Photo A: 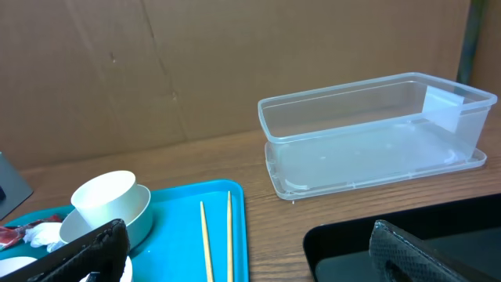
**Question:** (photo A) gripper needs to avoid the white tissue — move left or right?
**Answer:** right

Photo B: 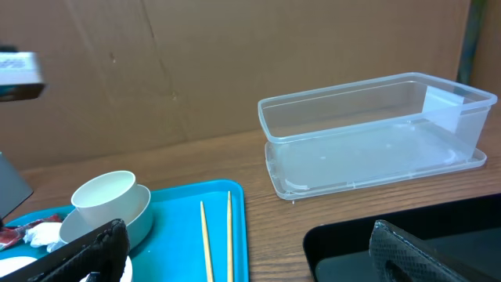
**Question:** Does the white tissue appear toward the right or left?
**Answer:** left

